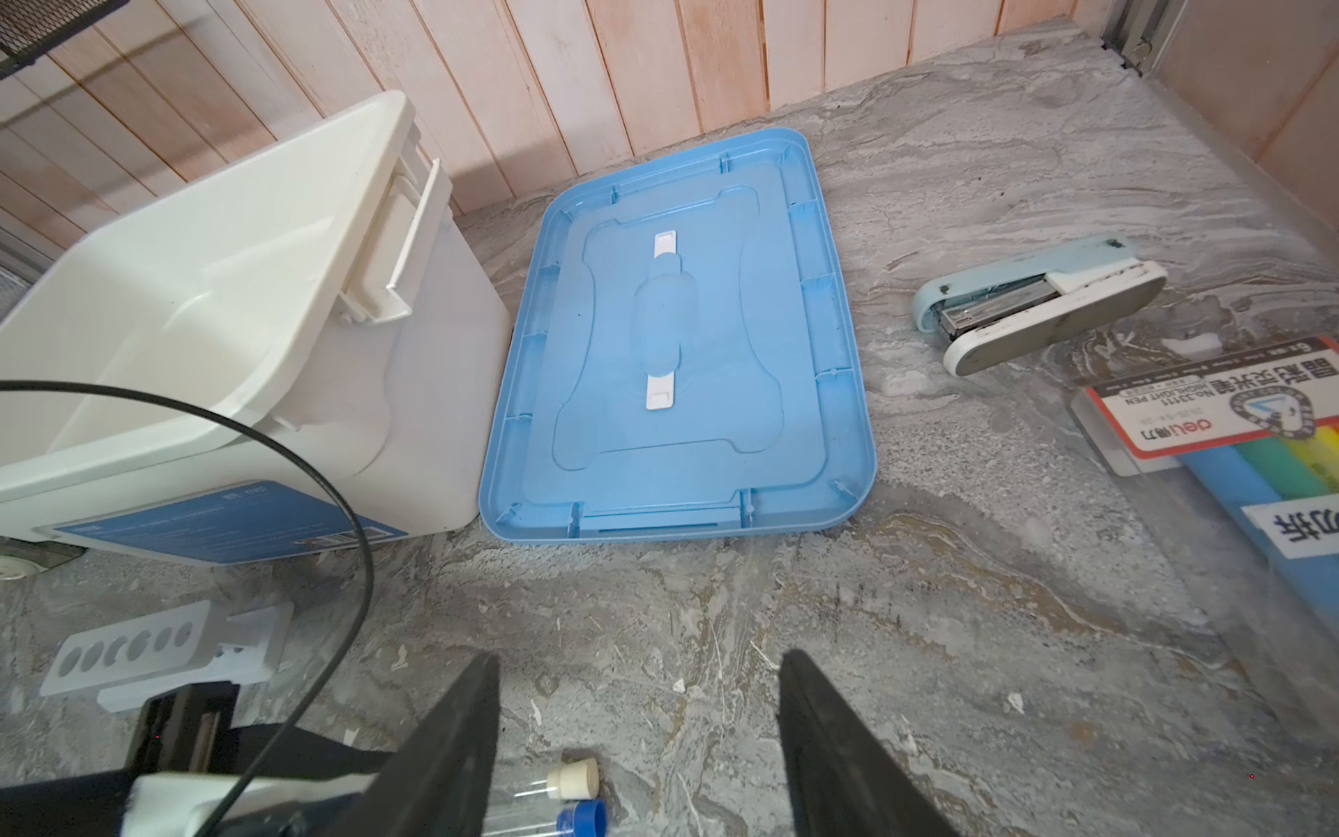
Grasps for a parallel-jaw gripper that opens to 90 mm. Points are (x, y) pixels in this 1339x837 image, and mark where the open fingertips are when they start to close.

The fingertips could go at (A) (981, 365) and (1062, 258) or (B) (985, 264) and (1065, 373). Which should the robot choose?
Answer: B

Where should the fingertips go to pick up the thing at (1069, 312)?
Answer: [[916, 280], [1008, 396]]

